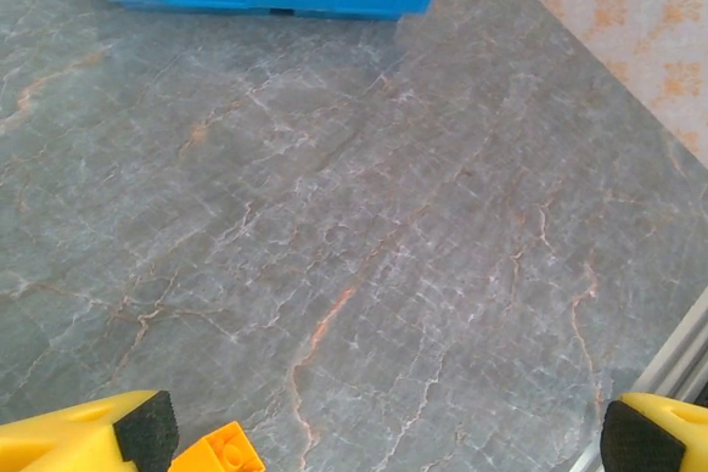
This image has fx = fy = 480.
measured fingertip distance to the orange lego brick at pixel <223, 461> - 18.8 centimeters.
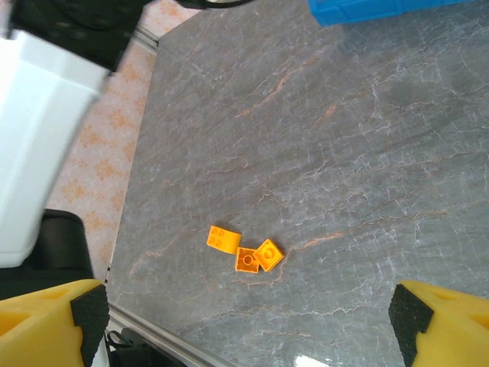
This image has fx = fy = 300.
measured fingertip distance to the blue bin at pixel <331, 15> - 41.1 centimeters.
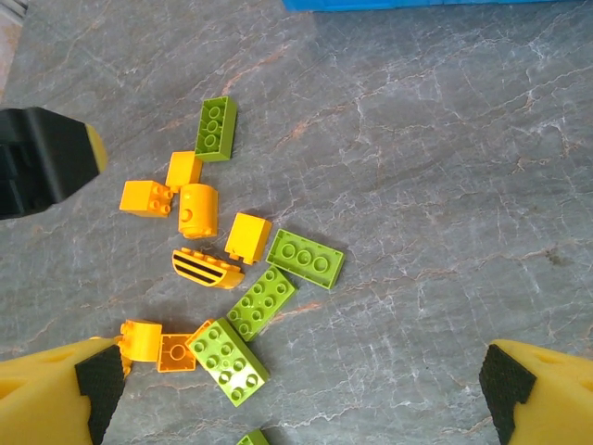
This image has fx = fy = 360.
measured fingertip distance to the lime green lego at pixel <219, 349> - 22.4 centimeters.
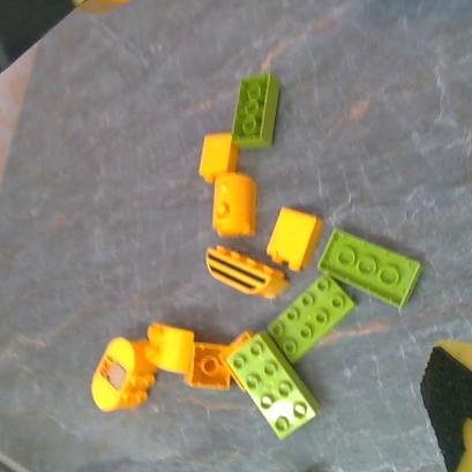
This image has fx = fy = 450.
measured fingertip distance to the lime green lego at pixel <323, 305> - 25.2 centimeters.
